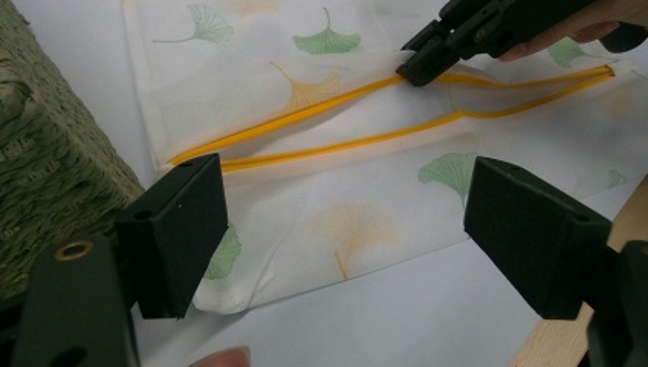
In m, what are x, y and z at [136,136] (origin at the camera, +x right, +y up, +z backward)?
(-0.119, 0.030, -0.210)

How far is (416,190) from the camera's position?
0.689 ft

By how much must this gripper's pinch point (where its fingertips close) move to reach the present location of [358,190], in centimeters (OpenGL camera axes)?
(1.1, -0.2, -9.5)

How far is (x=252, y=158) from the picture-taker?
20.7cm

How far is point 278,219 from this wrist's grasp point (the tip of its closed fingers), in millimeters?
89

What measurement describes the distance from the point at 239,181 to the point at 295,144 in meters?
0.04

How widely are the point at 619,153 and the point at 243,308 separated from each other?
28.3 centimetres

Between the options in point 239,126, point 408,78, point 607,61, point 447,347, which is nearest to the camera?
point 447,347

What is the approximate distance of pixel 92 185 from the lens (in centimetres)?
10.3

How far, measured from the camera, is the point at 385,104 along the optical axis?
241 mm

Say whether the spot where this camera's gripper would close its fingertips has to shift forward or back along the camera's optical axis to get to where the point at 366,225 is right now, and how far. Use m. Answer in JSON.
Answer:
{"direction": "forward", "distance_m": 0.084}

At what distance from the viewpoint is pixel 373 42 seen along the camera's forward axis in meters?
0.28

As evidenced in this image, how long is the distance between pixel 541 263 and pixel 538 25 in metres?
0.18

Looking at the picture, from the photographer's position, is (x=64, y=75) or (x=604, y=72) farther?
(x=604, y=72)

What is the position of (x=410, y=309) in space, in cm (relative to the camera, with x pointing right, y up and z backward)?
(4.5, -6.7, -17.5)

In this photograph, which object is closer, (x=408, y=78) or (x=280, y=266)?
(x=280, y=266)

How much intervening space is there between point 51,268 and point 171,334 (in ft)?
0.37

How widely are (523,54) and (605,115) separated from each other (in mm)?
102

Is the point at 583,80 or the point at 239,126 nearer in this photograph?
the point at 239,126

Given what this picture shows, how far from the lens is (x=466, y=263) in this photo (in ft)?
0.62

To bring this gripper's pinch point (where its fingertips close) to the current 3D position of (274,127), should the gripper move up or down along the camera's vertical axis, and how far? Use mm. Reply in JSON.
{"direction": "up", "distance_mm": 39}

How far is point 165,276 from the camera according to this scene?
0.242 ft

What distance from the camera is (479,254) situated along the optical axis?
0.19 meters

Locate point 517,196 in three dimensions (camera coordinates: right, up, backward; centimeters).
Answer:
(5.0, -0.3, -8.5)

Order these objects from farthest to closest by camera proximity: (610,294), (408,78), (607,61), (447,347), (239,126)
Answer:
(607,61) → (408,78) → (239,126) → (447,347) → (610,294)

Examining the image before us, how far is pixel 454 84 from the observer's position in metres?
0.26

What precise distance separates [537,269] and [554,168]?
0.19 m
